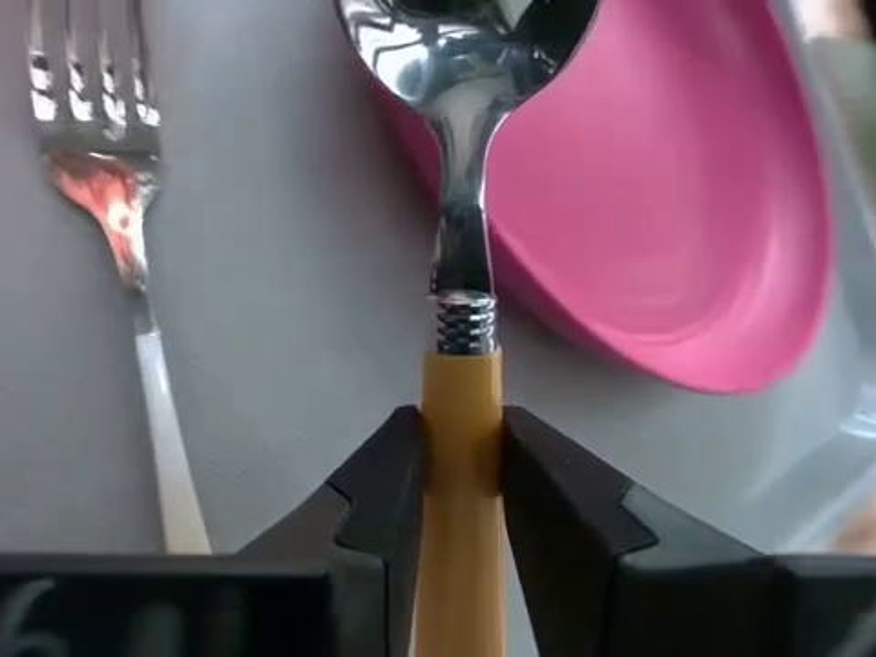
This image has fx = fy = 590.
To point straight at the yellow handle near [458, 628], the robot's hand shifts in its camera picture down.
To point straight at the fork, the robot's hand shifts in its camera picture up.
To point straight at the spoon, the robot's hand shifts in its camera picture up.
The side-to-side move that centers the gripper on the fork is 8.6 cm to the left.
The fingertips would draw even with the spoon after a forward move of 1.3 cm.
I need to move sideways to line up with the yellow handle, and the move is 0.3 cm to the left.
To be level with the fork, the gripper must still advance 5.2 cm.
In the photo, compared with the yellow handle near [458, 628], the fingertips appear higher.
